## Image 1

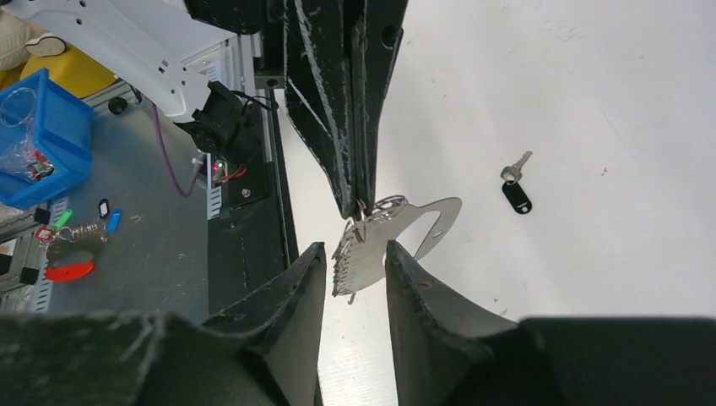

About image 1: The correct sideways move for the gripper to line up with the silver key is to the right.
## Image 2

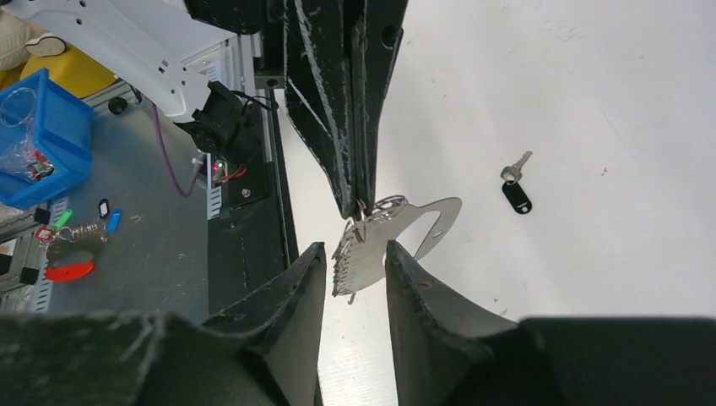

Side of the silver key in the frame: right.
